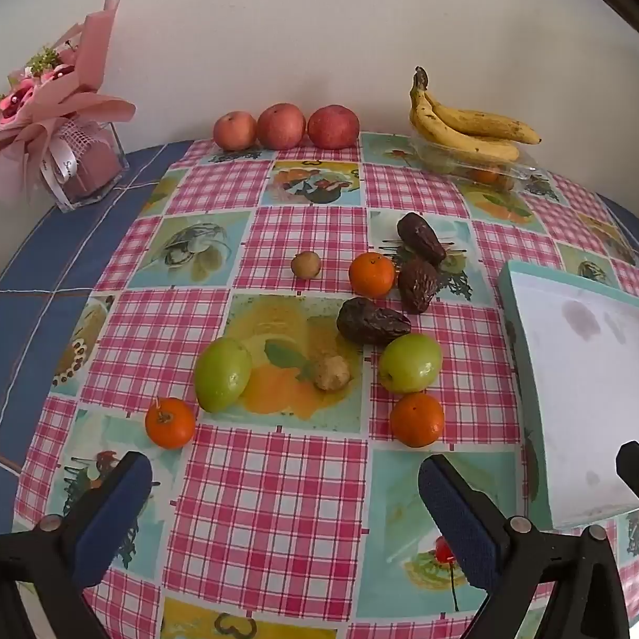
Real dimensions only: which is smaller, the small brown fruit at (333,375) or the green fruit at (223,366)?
small brown fruit
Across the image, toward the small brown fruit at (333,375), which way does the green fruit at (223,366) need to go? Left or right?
right
